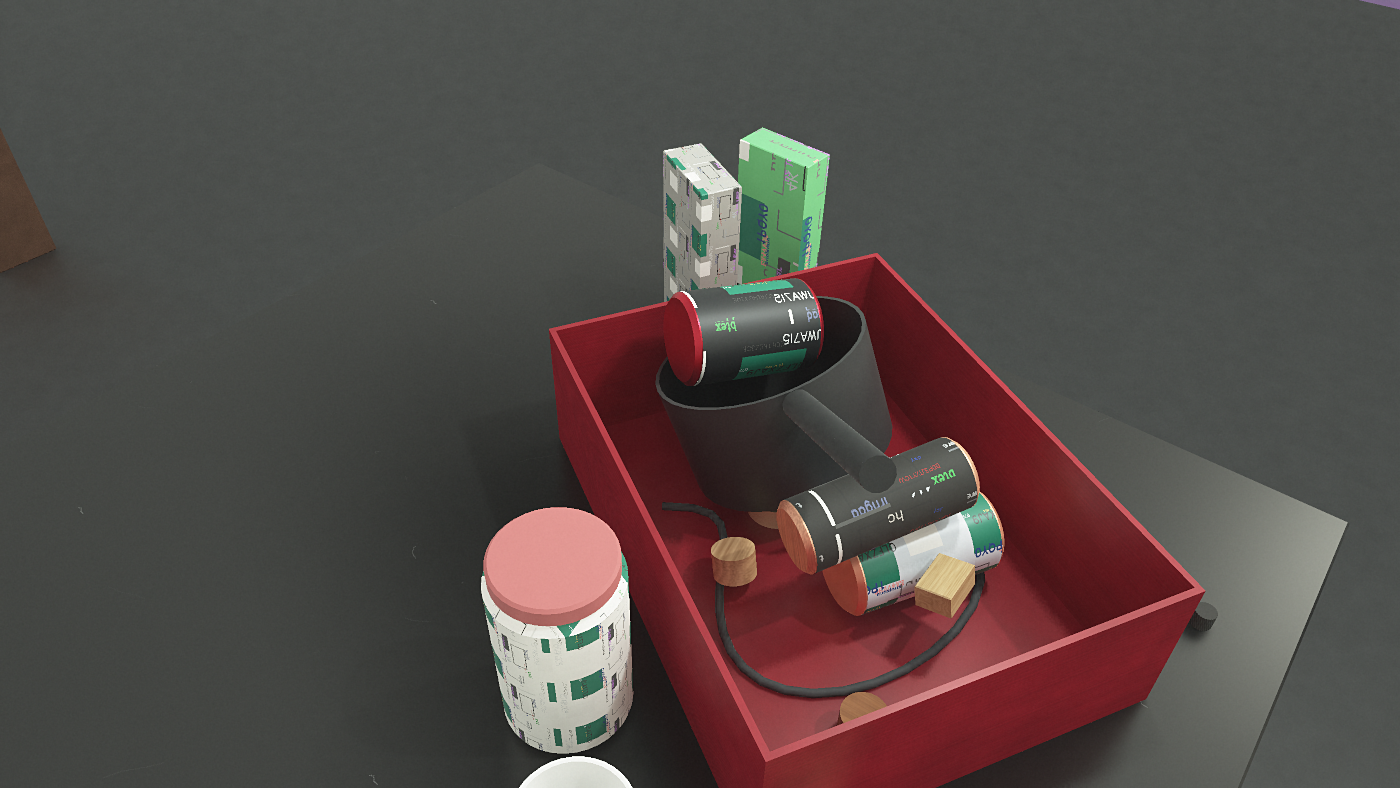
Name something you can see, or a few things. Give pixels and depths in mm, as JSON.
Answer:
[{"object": "box", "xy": [699, 221], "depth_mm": 881}, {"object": "can", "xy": [742, 331], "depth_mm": 778}]

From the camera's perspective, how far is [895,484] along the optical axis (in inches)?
27.04

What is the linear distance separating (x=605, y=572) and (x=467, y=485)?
293 millimetres

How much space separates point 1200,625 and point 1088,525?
0.128 m

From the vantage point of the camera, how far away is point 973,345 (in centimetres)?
247.7

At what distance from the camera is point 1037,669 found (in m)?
0.607

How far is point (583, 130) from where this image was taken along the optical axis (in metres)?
3.265

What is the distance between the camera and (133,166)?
9.981 feet

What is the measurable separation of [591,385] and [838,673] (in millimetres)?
313

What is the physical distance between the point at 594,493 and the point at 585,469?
2.3cm

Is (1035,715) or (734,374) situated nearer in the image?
(1035,715)

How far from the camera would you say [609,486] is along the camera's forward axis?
747 millimetres

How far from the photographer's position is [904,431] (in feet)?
2.974

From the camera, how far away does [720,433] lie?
747 mm

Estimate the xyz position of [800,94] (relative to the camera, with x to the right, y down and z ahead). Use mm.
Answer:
(341, -1016, 3490)

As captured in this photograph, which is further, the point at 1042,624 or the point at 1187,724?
the point at 1042,624

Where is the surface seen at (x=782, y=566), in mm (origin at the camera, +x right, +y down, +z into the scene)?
(63, 133, 790)

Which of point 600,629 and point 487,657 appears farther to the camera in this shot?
point 487,657
